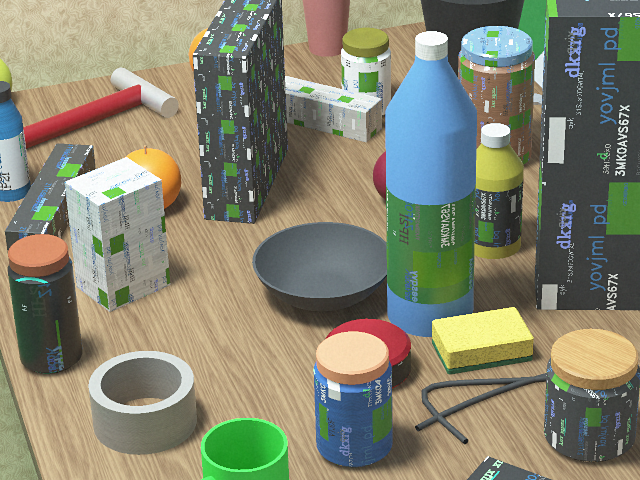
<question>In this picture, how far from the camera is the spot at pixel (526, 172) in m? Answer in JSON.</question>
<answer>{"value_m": 2.13}</answer>
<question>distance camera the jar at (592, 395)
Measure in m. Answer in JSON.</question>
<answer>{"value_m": 1.63}</answer>
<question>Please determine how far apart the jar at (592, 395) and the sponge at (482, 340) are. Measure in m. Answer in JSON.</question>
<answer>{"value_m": 0.19}</answer>
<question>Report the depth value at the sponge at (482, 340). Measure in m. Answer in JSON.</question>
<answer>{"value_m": 1.80}</answer>
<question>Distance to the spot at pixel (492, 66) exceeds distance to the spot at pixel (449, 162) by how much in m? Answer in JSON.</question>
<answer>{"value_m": 0.30}</answer>
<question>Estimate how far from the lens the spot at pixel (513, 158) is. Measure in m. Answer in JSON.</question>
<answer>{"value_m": 1.93}</answer>
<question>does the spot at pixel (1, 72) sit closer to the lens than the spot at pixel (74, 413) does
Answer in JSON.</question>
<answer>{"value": false}</answer>
